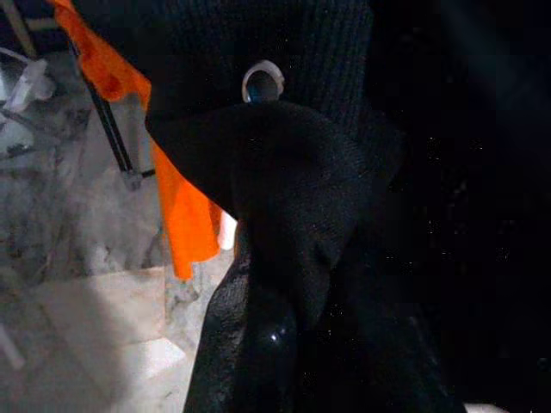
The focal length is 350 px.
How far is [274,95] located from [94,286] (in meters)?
0.952

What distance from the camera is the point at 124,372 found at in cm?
75.9

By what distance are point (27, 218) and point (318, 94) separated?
116.7 centimetres

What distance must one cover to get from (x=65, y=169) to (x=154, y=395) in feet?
2.568

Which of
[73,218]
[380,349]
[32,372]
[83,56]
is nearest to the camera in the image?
[380,349]

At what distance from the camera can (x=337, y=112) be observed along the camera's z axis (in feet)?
0.211

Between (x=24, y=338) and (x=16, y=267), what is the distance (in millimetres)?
198

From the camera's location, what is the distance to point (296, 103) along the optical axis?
2.55 inches

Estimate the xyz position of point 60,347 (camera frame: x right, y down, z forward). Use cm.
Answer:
(-49.3, 32.1, 78.1)

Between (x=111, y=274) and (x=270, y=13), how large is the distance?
956 millimetres

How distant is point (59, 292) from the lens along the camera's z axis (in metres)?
0.853

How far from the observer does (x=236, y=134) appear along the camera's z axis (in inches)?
2.74

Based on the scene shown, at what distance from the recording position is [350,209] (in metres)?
0.062

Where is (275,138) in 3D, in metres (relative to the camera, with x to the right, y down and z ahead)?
(-0.001, -0.012, 0.063)

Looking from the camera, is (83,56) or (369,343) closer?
(369,343)

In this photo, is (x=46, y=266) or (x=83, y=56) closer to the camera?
(x=83, y=56)

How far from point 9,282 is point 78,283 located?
0.168m

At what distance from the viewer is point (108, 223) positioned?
3.270ft

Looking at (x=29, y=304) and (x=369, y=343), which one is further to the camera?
(x=29, y=304)

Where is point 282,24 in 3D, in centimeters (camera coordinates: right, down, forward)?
(0.1, -3.3, 6.4)

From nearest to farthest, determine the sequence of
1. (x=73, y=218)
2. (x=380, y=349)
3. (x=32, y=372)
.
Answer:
(x=380, y=349) → (x=32, y=372) → (x=73, y=218)

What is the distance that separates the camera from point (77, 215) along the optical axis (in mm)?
1005

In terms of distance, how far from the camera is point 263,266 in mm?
62
